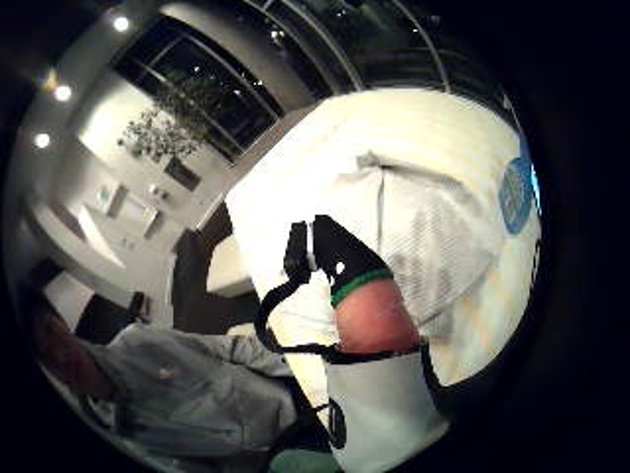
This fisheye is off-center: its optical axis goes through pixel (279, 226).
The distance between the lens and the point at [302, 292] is 23.3 centimetres.
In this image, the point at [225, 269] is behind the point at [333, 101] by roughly 37.3 centimetres.
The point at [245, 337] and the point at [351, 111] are 101.9 centimetres apart.
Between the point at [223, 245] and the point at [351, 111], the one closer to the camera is the point at [351, 111].
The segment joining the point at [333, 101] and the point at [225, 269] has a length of 137.7 centimetres.
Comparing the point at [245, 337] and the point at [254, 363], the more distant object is the point at [245, 337].
